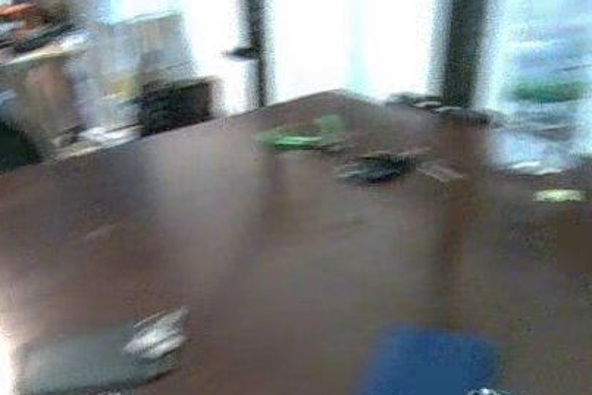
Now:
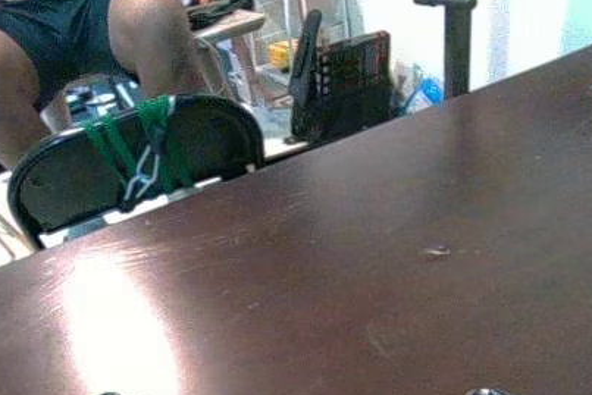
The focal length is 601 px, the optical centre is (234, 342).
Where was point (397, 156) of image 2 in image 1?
[123, 167]
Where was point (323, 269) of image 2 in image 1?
[31, 240]
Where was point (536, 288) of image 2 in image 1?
[162, 253]
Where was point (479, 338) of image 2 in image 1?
[110, 281]
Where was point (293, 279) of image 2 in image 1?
[5, 246]
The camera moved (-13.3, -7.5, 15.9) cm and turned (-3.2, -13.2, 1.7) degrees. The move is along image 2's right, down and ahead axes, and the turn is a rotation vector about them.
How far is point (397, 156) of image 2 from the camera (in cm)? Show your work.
Same point in image 1: (123, 167)
Lens distortion: small
With the camera's turn undone = (123, 167) rotated by (3.2, 13.2, -1.7) degrees = (256, 134)
Disparity in x = 256 − 397 = -141 px
Pixels from centre = 256 − 234 = 22 px
Depth = (focal length × move right − pixels from centre × move ahead) ÷ disparity = (601 × (-13.3) − 22 × 15.9) ÷ (-141) = (-7993.3 − 349.8) ÷ (-141) = -8343.1 ÷ (-141) = 59.2 cm
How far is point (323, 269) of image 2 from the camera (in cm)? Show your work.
Same point in image 1: (31, 240)
Lens distortion: small
With the camera's turn undone = (31, 240) rotated by (3.2, 13.2, -1.7) degrees = (172, 215)
Disparity in x = 172 − 323 = -151 px
Pixels from centre = 172 − 234 = -62 px
Depth = (focal length × move right − pixels from centre × move ahead) ÷ disparity = (601 × (-13.3) − (-62) × 15.9) ÷ (-151) = (-7993.3 − (-985.8)) ÷ (-151) = -7007.5 ÷ (-151) = 46.4 cm
